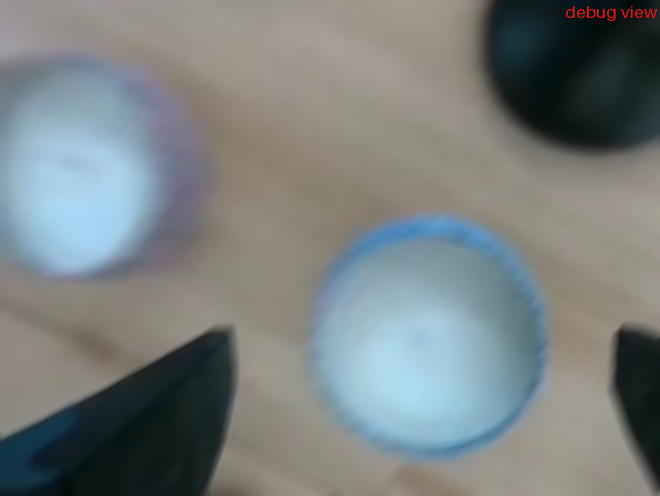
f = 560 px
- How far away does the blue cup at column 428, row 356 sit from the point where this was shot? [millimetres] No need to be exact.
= 140
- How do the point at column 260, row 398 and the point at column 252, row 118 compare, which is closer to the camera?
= point at column 252, row 118
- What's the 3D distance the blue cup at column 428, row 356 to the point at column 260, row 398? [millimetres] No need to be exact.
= 221
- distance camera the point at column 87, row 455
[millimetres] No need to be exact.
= 64
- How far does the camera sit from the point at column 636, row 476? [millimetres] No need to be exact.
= 162
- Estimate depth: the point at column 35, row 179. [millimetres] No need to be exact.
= 157
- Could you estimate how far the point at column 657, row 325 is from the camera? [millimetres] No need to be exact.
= 157
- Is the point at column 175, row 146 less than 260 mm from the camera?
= yes
